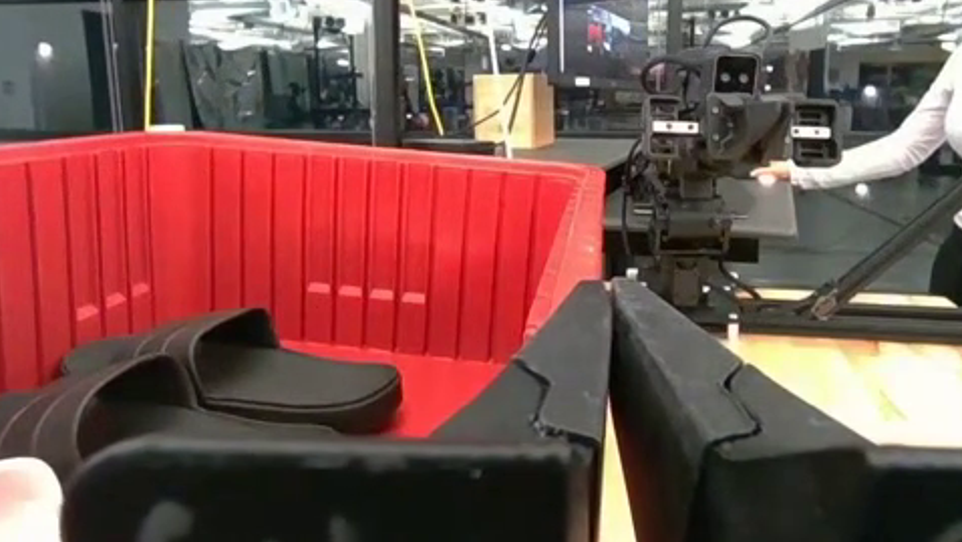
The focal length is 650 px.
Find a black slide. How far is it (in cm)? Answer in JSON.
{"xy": [262, 381], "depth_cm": 51.3}
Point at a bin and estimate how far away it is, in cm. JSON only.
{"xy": [413, 254], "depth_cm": 63.6}
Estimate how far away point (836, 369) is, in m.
0.644
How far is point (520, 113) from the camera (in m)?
1.419
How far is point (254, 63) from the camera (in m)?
4.282
